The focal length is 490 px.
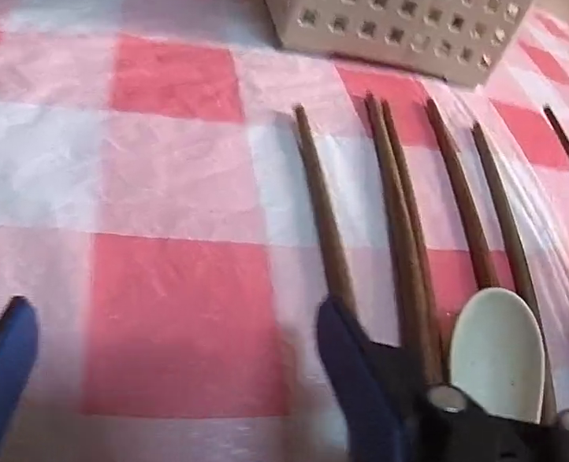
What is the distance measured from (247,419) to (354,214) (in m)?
0.09

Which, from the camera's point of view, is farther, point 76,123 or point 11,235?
point 76,123

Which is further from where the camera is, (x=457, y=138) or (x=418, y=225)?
(x=457, y=138)

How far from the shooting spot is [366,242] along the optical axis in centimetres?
17.5

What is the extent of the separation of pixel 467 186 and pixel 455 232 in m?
0.03

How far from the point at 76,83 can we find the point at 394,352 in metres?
0.16

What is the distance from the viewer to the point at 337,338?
109 millimetres

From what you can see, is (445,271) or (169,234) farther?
(445,271)

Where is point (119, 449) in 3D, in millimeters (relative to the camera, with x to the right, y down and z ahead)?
(-38, 56, 108)

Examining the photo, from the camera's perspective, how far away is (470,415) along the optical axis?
0.08m

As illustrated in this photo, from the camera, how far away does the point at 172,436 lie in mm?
115

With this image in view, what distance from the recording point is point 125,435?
11.1 cm

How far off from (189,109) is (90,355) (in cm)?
11.0

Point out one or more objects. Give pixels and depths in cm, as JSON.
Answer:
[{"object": "loose chopsticks", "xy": [398, 206], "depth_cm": 18.6}, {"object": "white spoon", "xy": [496, 357], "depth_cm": 14.4}]

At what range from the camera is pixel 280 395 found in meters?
0.13

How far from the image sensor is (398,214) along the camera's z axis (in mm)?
184

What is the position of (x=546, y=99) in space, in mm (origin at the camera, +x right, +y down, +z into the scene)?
(206, -92, 326)

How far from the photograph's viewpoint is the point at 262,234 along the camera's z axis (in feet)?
0.53
